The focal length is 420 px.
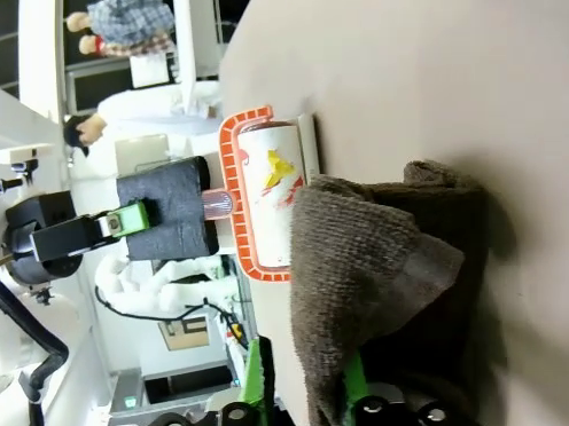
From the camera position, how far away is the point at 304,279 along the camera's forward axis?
5.07 inches

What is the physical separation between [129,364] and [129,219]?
5.373m

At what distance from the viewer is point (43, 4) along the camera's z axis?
13.302 ft

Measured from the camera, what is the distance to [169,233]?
35.6 cm

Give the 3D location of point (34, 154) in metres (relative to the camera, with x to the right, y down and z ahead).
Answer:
(-0.275, -0.069, 0.403)

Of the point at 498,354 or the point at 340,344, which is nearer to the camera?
the point at 340,344

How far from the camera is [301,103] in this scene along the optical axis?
0.346m

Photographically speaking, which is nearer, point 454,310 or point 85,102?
point 454,310

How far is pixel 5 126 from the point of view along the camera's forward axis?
3.341 m

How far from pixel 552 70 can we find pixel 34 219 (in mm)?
437

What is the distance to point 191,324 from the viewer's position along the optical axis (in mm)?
2911

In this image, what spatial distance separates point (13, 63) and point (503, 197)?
5.473 meters

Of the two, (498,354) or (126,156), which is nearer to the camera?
(498,354)

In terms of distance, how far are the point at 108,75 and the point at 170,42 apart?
187.6 cm

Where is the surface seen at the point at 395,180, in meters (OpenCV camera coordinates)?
(0.059, -0.018, 0.220)

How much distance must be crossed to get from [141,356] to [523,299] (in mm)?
5556

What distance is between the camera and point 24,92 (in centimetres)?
422.7

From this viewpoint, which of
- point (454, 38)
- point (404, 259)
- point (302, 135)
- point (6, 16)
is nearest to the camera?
point (404, 259)

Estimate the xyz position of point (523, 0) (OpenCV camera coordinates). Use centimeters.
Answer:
(7.8, -7.1, 11.0)

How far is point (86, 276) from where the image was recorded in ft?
15.343

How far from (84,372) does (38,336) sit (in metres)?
4.737

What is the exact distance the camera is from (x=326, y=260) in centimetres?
12.4

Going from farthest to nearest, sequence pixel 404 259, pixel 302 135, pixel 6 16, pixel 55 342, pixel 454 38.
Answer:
pixel 6 16 → pixel 55 342 → pixel 302 135 → pixel 454 38 → pixel 404 259
